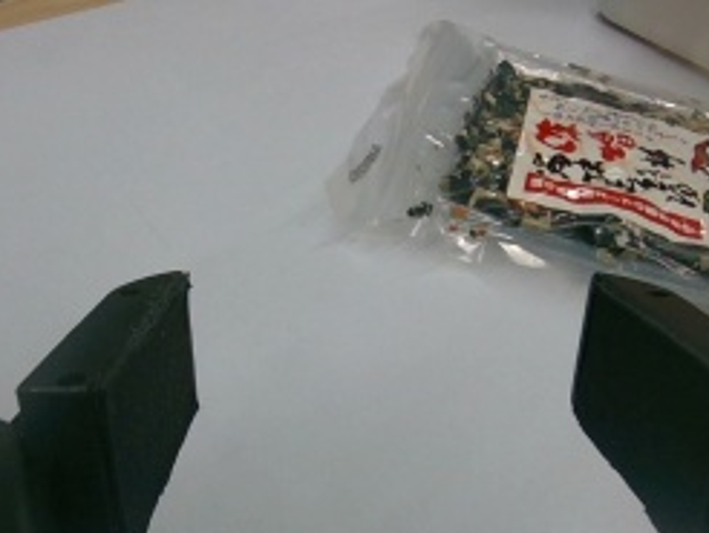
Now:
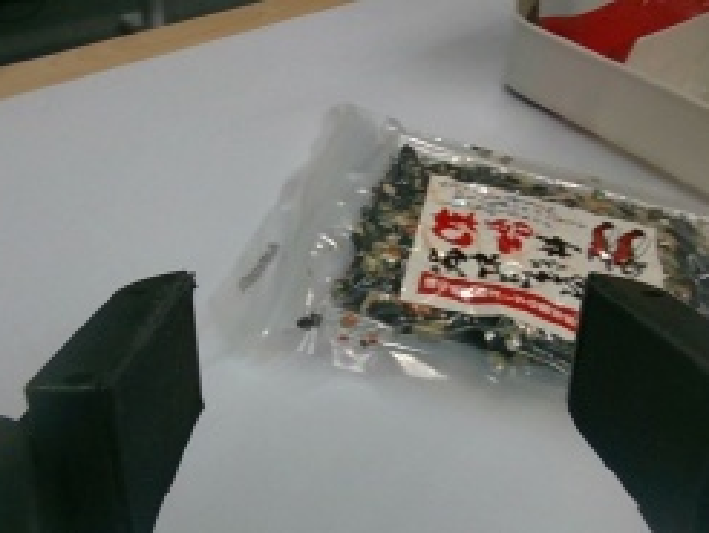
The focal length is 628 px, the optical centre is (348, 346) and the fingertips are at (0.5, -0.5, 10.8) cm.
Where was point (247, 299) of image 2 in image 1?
[357, 190]
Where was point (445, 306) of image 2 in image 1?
[552, 205]
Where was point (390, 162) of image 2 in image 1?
[490, 75]
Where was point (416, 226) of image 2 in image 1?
[519, 132]
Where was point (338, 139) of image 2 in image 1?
[436, 53]
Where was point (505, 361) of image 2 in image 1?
[613, 257]
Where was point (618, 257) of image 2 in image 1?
out of view
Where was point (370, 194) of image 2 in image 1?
[472, 102]
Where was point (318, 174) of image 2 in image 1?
[418, 83]
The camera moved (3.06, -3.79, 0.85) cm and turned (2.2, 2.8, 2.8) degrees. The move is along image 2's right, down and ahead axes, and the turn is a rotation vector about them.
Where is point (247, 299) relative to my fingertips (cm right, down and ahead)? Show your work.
Match in image 1: (357, 190)
Lens distortion: small
Without the rotation = (357, 190) rotated by (-2.2, -2.8, -2.8) degrees = (319, 216)
Shift in y = 216 - 299 = -83 px
Pixels from centre = 216 - 346 = -130 px
Depth = (focal length * move down - pixels from centre * move ahead) / shift = (628 * (-3.79) - (-130) * 0.85) / (-83) = (-2380.12 - (-110.5)) / (-83) = -2269.62 / (-83) = 27.3 cm
Right of the camera = (x - centre x) * depth / focal length = (247 - 348) * 27.3 / 628 = -4.4 cm
Down from the camera = (y - centre y) * depth / focal length = (299 - 346) * 27.3 / 628 = -2.0 cm
Offset = (right, down, depth) - fingertips = (-4.4, -2.0, 27.3) - (0.5, -0.5, 10.8) = (-4.9, -1.5, 16.5) cm
Between the fingers? no
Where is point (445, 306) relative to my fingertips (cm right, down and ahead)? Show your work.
Match in image 1: (552, 205)
Lens distortion: small
Without the rotation = (552, 205) rotated by (-2.2, -2.8, -2.8) degrees = (511, 223)
Shift in y = 223 - 306 = -83 px
Pixels from centre = 223 - 346 = -123 px
Depth = (focal length * move down - pixels from centre * move ahead) / shift = (628 * (-3.79) - (-123) * 0.85) / (-83) = (-2380.12 - (-104.55)) / (-83) = -2275.57 / (-83) = 27.4 cm
Right of the camera = (x - centre x) * depth / focal length = (445 - 348) * 27.4 / 628 = 4.2 cm
Down from the camera = (y - centre y) * depth / focal length = (306 - 346) * 27.4 / 628 = -1.7 cm
Offset = (right, down, depth) - fingertips = (4.2, -1.7, 27.4) - (0.5, -0.5, 10.8) = (3.7, -1.2, 16.6) cm
Between the fingers? no
